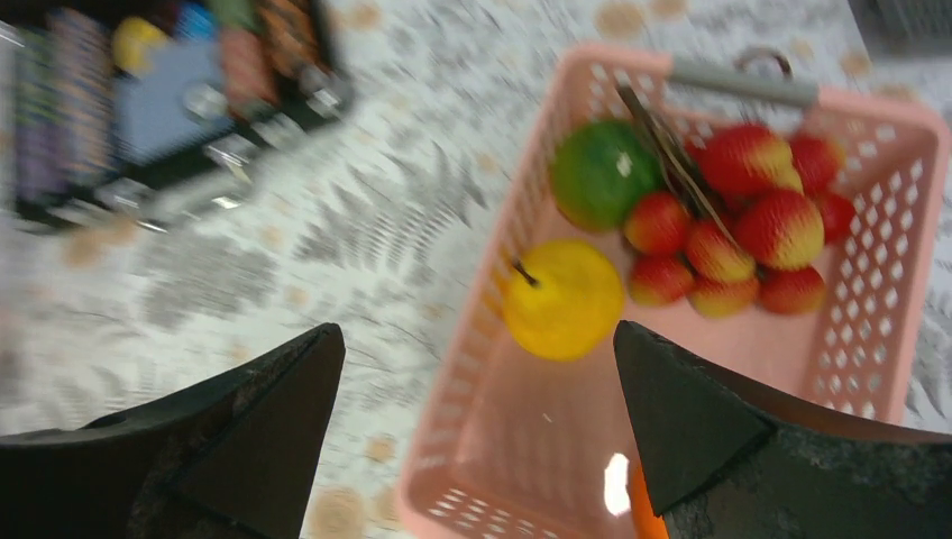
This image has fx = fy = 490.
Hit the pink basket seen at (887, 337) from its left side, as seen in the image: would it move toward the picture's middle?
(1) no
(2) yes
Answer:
(1)
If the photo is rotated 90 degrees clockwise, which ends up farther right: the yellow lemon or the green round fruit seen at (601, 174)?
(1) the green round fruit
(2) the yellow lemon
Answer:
(1)
